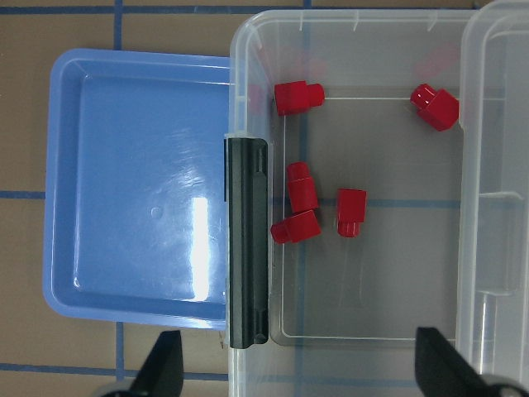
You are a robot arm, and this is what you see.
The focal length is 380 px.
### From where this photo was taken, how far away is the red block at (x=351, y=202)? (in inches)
17.8 inches

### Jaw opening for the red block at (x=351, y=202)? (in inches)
1.2 inches

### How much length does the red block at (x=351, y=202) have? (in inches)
2.2 inches

